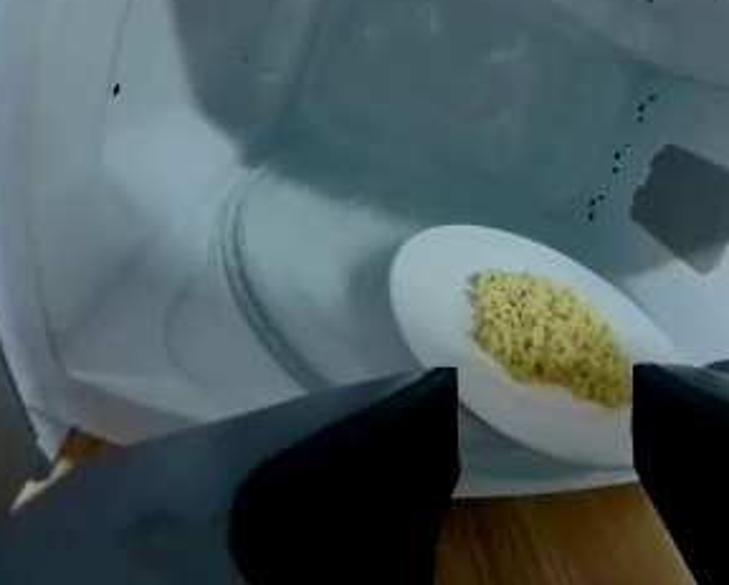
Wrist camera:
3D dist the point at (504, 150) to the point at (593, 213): 104 mm.
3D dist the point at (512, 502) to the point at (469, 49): 301 mm.
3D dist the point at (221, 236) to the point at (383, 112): 184 mm.
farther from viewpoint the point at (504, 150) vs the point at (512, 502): The point at (504, 150).
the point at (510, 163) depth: 308 mm.
